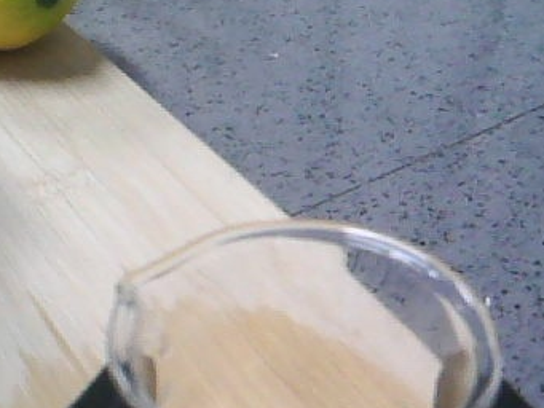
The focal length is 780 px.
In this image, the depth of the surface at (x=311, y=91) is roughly 320 mm.
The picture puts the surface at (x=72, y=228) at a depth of 221 mm.
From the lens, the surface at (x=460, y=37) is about 360 mm away.
